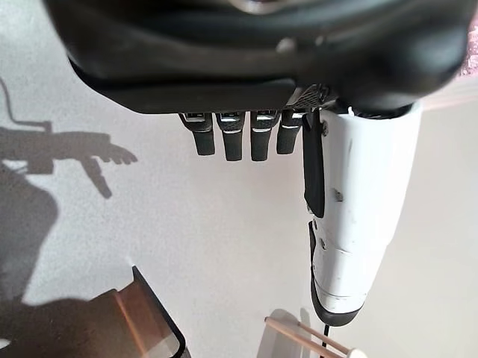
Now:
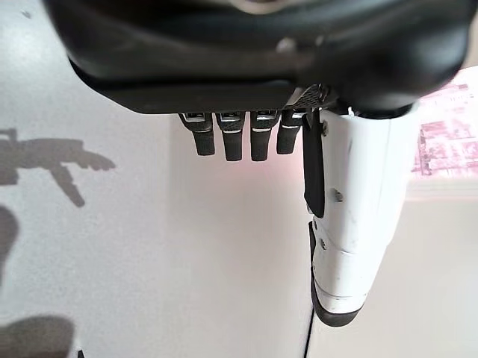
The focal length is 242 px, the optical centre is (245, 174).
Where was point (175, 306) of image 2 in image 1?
[210, 227]
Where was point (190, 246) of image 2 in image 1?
[215, 174]
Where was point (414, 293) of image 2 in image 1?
[443, 198]
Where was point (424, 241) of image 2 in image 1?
[455, 146]
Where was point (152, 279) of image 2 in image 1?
[185, 205]
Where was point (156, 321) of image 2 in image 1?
[196, 241]
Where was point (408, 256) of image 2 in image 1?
[437, 164]
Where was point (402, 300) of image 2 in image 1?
[431, 206]
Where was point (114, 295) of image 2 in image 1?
[153, 220]
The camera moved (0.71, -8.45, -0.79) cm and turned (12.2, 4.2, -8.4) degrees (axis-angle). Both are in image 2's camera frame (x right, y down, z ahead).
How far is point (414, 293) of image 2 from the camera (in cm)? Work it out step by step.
In image 1: (443, 198)
Lens distortion: small
With the camera's turn undone = (443, 198) rotated by (-12.2, -4.2, 8.4) degrees = (416, 277)
Disparity in y = 277 - 293 = -16 px
Pixels from centre = 277 - 174 = 103 px
Depth = (focal length * move down - pixels from centre * move ahead) / disparity = (242 * (-8.45) - 103 * (-0.79)) / (-16) = (-2044.9 - (-81.37)) / (-16) = -1963.53 / (-16) = 122.7 cm
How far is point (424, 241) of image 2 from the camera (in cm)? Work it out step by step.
In image 1: (455, 146)
Lens distortion: small
With the camera's turn undone = (455, 146) rotated by (-12.2, -4.2, 8.4) degrees = (426, 226)
Disparity in y = 226 - 241 = -15 px
Pixels from centre = 226 - 174 = 52 px
Depth = (focal length * move down - pixels from centre * move ahead) / disparity = (242 * (-8.45) - 52 * (-0.79)) / (-15) = (-2044.9 - (-41.08)) / (-15) = -2003.82 / (-15) = 133.6 cm
